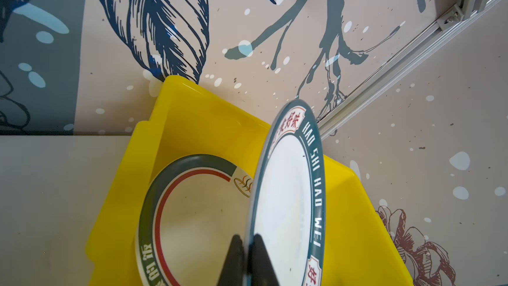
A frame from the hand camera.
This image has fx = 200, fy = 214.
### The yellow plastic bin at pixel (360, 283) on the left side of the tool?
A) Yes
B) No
B)

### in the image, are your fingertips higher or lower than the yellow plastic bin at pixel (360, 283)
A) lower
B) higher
B)

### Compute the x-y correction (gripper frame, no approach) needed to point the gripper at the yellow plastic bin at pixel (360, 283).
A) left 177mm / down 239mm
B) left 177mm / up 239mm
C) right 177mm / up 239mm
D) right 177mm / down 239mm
D)

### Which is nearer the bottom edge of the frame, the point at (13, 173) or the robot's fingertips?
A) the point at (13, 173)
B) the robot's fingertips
B)

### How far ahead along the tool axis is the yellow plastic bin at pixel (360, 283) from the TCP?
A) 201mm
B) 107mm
B)

